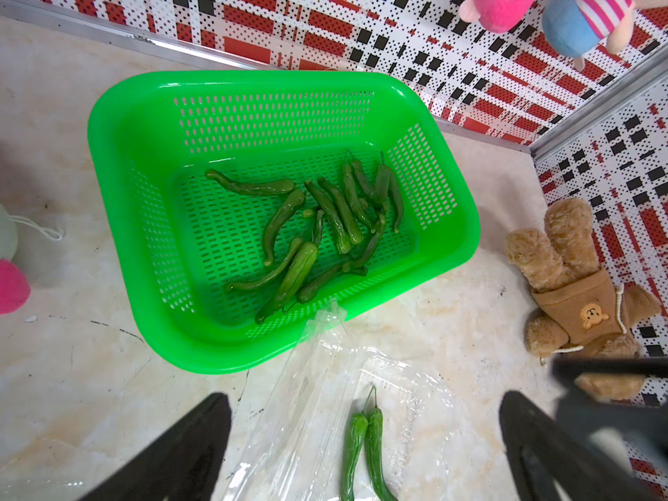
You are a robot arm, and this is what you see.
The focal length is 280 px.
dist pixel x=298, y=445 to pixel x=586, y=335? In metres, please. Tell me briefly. The distance separating pixel x=298, y=445 and pixel x=586, y=335 is roughly 0.450 metres.
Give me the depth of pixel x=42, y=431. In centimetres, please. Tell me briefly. The depth of pixel x=42, y=431 is 25.8 centimetres.
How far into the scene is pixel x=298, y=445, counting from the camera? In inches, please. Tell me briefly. From where the picture was taken, pixel x=298, y=445 is about 12.0 inches away.
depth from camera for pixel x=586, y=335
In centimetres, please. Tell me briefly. Pixel x=586, y=335 sits 40.4 centimetres from the camera.
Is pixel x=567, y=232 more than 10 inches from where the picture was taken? yes
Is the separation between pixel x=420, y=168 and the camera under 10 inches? no
